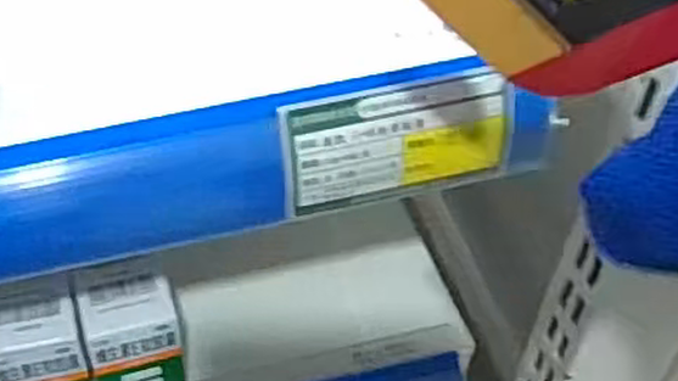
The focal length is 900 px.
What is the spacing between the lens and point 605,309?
0.35m

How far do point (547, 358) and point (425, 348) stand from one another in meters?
0.05

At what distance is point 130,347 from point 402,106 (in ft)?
0.50

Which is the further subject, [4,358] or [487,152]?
[4,358]

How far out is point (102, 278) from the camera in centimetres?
35.5

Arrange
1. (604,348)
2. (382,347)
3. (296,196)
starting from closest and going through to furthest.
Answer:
(296,196) < (604,348) < (382,347)

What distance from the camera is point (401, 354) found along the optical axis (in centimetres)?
41.6

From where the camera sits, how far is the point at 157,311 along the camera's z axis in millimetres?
351

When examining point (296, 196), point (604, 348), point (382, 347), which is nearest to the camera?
point (296, 196)

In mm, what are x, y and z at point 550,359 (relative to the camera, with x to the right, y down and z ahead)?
(88, 71, 391)

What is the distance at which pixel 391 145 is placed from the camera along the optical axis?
0.921ft

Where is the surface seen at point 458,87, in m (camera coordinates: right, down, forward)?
(0.035, -0.031, 0.278)

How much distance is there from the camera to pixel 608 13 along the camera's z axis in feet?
0.67

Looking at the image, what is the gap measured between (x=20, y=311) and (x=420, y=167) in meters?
0.17

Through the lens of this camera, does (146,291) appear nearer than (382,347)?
Yes

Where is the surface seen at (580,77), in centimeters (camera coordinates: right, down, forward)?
(5.5, -2.6, 21.9)

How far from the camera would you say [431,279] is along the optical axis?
457 mm

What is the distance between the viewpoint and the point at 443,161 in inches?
11.40

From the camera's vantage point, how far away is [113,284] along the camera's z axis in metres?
0.35

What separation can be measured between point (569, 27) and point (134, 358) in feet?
0.73

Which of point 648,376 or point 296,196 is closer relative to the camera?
point 296,196

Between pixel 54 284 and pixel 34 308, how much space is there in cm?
1.3

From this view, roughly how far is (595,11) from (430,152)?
0.09 meters
